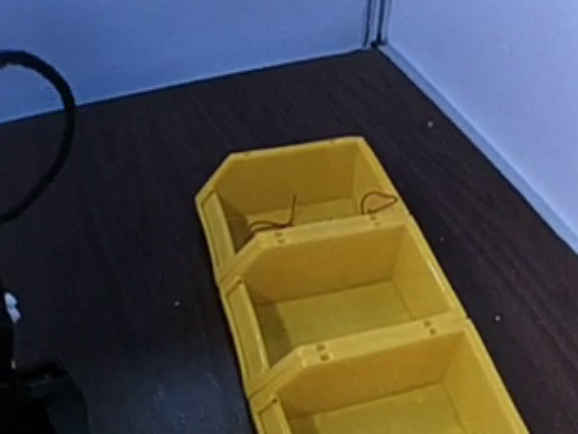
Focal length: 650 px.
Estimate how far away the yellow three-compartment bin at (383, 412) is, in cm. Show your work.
Physical size ≈ 18.1 cm
Edge pixels: (239, 360), (454, 294)
Apparent size = √((454 − 239)² + (360 − 294)²) = 225 px
Distance from the camera = focal length × physical size / apparent size = 650 × 18.1 / 225 = 52.3 cm
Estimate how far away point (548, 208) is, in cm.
67.7
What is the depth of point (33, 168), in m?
0.752
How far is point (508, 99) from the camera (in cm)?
72.8
